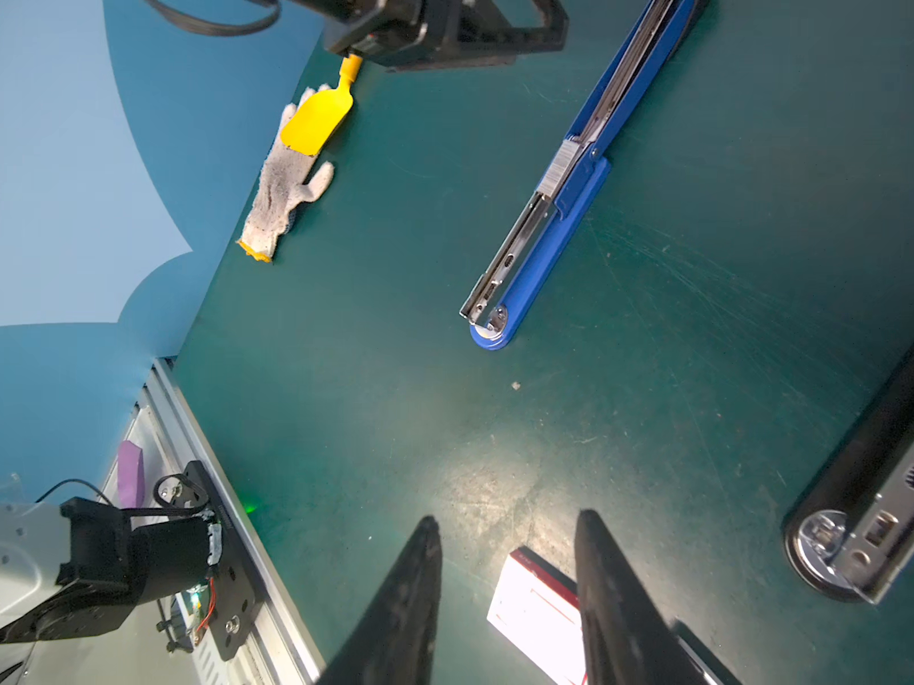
Along where the gripper points, the separation between its tips and the black stapler @ (910, 451) is 0.048 m.
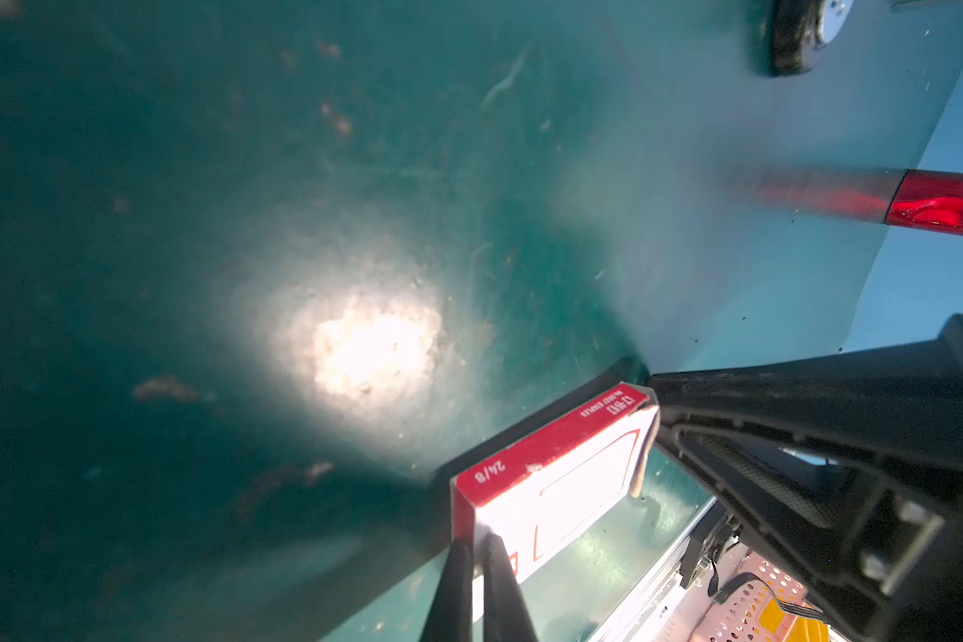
Along where the gripper points, the separation between its tips and the box @ (565, 483) is 0.015 m.
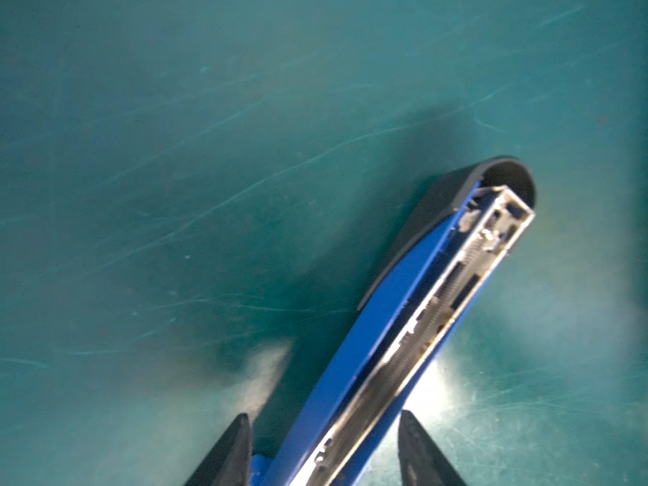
Along where the gripper points, the separation between its tips and the blue stapler @ (402, 328) is 0.007 m.
